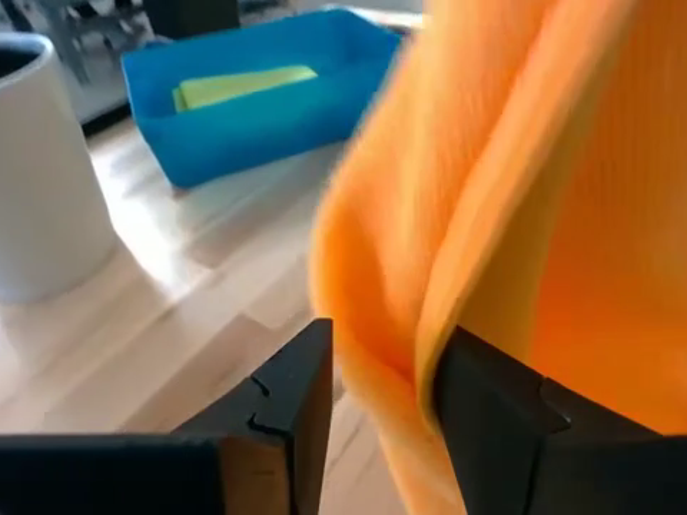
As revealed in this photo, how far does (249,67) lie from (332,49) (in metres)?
0.099

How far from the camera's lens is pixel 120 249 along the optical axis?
348mm

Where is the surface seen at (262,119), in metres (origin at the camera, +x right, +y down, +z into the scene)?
(-0.068, -0.116, 0.392)

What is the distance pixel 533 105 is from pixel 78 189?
303mm

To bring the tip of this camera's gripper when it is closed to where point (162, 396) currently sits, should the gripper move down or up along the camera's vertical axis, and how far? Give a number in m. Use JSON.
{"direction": "down", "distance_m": 0.055}

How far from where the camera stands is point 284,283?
0.304 meters

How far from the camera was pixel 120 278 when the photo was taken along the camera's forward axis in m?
0.324

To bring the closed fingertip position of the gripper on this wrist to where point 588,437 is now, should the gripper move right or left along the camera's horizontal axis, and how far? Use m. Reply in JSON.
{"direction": "right", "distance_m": 0.020}

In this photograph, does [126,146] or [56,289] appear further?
[126,146]

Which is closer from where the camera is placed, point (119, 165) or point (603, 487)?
point (603, 487)

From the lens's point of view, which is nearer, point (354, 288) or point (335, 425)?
point (354, 288)

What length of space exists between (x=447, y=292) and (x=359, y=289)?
0.027 meters

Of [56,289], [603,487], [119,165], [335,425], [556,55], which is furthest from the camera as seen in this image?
[119,165]

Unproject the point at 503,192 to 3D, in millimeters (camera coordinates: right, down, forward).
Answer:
(27, -11, 79)

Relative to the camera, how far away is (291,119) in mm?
404

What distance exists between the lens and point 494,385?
72mm

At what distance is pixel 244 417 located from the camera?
0.061 metres

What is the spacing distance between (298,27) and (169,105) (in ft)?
0.552

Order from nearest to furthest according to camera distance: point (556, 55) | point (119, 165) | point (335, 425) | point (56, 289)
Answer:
point (556, 55) → point (335, 425) → point (56, 289) → point (119, 165)

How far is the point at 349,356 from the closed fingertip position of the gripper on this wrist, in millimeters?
11

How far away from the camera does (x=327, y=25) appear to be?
53.1 centimetres

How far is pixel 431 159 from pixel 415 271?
2.3 centimetres

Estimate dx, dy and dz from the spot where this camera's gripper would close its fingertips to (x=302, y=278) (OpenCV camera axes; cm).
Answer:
(-3.8, -0.6, 19.8)

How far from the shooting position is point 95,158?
0.461m

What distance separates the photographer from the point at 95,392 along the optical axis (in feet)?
0.833

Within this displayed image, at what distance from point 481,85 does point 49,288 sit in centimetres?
32.3

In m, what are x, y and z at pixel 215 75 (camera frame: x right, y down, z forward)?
(-0.144, -0.204, 0.520)
